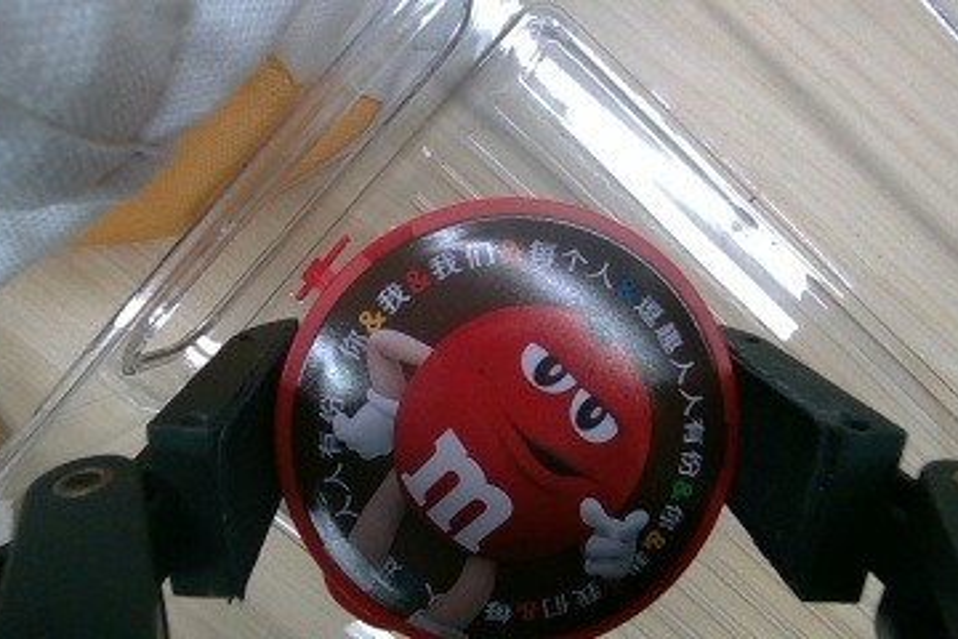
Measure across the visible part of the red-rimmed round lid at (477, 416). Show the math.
True span ≈ 5.7 cm
Edges: (278, 416), (735, 416)
Apparent span = 735 - 278 = 457 px
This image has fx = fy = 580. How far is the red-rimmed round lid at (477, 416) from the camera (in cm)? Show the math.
Depth = focal length · true span / apparent span = 580 · 5.7 / 457 = 7.2 cm
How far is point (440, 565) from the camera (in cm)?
7.2
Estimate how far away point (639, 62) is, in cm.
15.3
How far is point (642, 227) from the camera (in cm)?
15.7
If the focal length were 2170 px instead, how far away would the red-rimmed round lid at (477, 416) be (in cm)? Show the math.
Depth = focal length · true span / apparent span = 2170 · 5.7 / 457 = 27.1 cm
